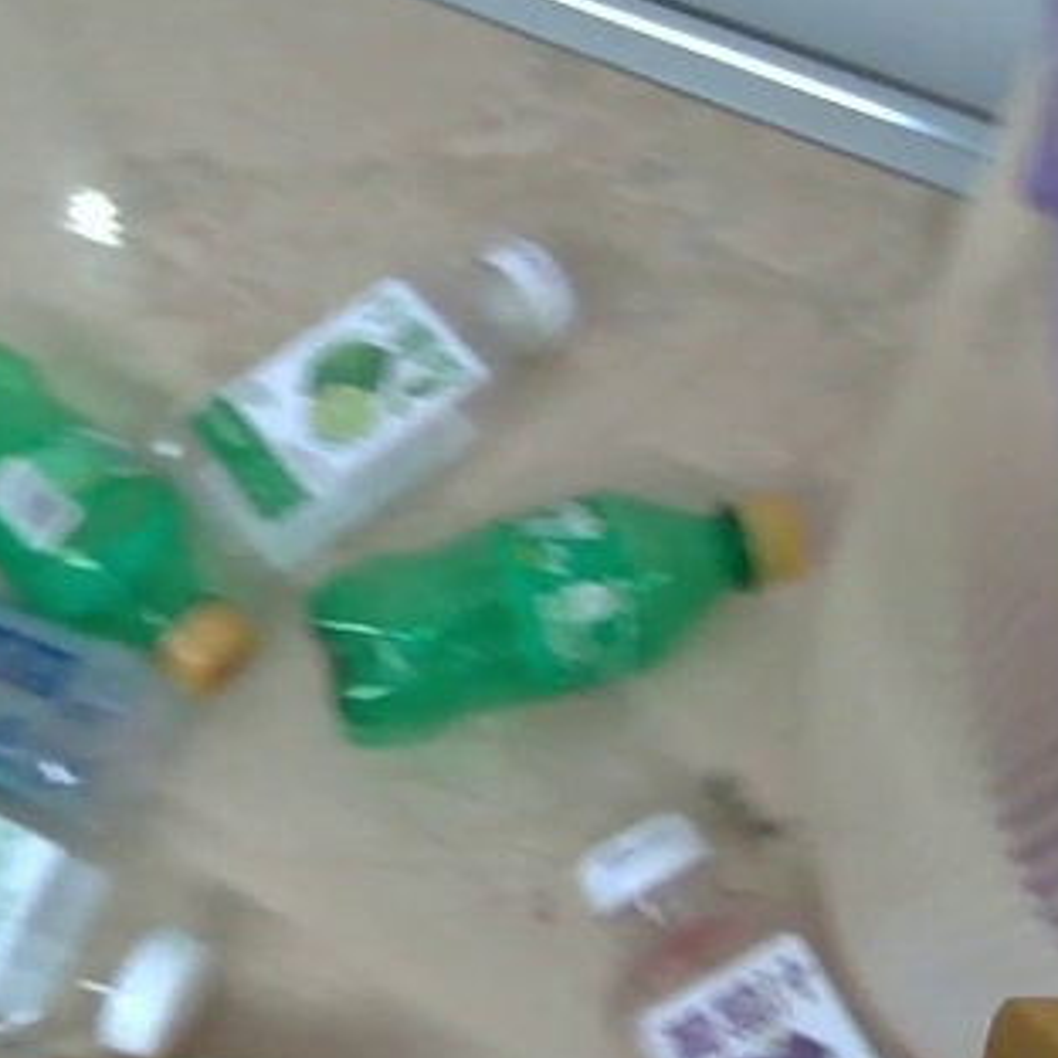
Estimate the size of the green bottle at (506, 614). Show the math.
Real size ≈ 15.8 cm
Endpoints: (333, 667), (800, 527)
Apparent size = √((800 - 333)² + (667 - 527)²) = 488 px
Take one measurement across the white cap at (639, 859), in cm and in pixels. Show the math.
Real size ≈ 3.8 cm
Endpoints: (585, 892), (693, 828)
Apparent size = √((693 - 585)² + (892 - 828)²) = 126 px
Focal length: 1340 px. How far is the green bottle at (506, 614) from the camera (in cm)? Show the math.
Distance from the camera = focal length × real size / apparent size = 1340 × 15.8 / 488 = 43.4 cm
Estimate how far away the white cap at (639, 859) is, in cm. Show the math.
Distance from the camera = focal length × real size / apparent size = 1340 × 3.8 / 126 = 40.4 cm
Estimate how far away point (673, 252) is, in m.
0.53
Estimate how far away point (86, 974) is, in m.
0.43
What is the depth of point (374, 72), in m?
0.57
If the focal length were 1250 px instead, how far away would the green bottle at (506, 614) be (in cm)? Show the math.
Distance from the camera = focal length × real size / apparent size = 1250 × 15.8 / 488 = 40.5 cm
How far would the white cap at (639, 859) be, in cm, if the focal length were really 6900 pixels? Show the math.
Distance from the camera = focal length × real size / apparent size = 6900 × 3.8 / 126 = 208.1 cm
